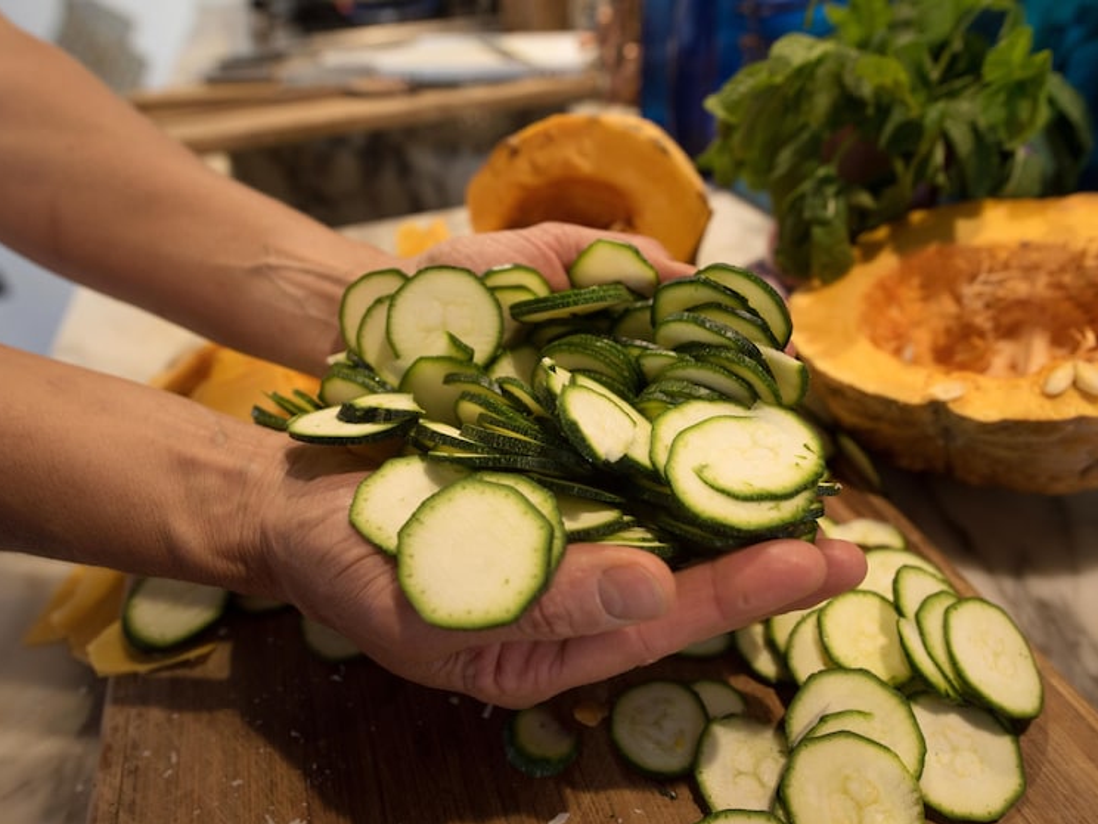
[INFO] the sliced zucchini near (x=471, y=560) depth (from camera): 30.0 centimetres.
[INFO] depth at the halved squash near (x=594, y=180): 61.5 centimetres.
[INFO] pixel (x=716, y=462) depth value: 31.7 centimetres.
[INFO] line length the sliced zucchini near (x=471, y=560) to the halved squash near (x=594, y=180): 37.4 centimetres.
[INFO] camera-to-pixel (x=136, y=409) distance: 38.3 centimetres.
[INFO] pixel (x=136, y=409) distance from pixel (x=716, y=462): 22.8 centimetres.
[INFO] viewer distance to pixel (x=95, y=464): 36.2 centimetres.
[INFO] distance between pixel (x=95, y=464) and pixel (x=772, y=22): 55.8 centimetres.
